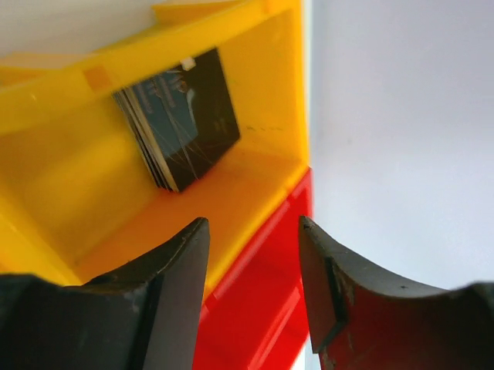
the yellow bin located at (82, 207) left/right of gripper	left
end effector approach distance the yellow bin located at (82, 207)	16 millimeters
